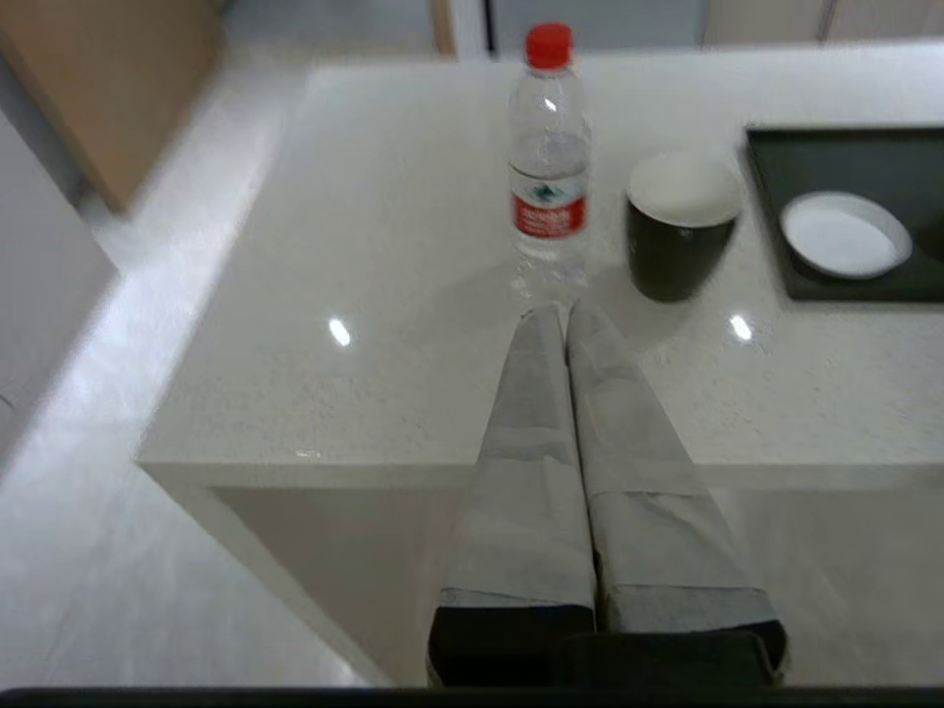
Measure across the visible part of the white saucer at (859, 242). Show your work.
Actual size ≈ 10.8 cm
Edge pixels: (787, 206), (900, 263)
Size in pixels = √((900 − 787)² + (263 − 206)²) = 127 px
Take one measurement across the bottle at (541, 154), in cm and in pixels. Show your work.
Actual size ≈ 5.8 cm
Edge pixels: (508, 154), (588, 154)
Size in pixels = 588 − 508 = 80 px
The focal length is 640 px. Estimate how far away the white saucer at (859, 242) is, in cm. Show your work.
Distance from the camera = focal length × actual size / size in pixels = 640 × 10.8 / 127 = 54.4 cm
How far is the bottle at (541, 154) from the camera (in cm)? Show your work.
Distance from the camera = focal length × actual size / size in pixels = 640 × 5.8 / 80 = 46.4 cm
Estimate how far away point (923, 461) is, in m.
0.44
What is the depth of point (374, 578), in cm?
91.8
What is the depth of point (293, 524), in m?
0.66
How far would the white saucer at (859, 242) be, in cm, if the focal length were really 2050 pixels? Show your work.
Distance from the camera = focal length × actual size / size in pixels = 2050 × 10.8 / 127 = 174.3 cm
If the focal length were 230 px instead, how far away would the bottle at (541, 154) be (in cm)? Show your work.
Distance from the camera = focal length × actual size / size in pixels = 230 × 5.8 / 80 = 16.7 cm
